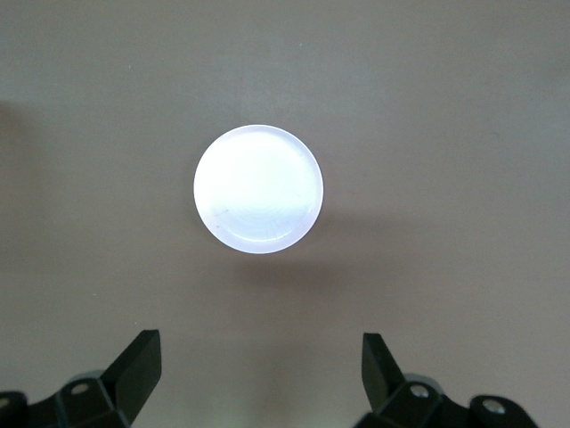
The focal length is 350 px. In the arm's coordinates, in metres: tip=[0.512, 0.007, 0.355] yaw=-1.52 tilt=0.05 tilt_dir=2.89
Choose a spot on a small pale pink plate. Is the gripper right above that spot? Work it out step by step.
Small pale pink plate: pixel (258, 189)
Going straight down, the gripper lands at: (281, 216)
Gap right in the picture ≈ -0.032 m
Gap up in the picture ≈ 0.041 m
Picture right, in the arm's axes = (cos(yaw), sin(yaw)) = (cos(-1.52), sin(-1.52)) = (0.051, -0.999)
Picture up, in the arm's axes = (-sin(yaw), cos(yaw)) = (0.999, 0.051)
Move = gap right * picture right + gap up * picture up = -0.032 * (0.051, -0.999) + 0.041 * (0.999, 0.051) = (0.039, 0.034) m
Target = tip + move = (0.512, 0.007) + (0.039, 0.034) = (0.551, 0.041) m
Length of the move = sqrt(0.039^2 + 0.034^2) = 0.052 m
Lined up (within 0.02 m)? 0.052 >= 0.02, so no
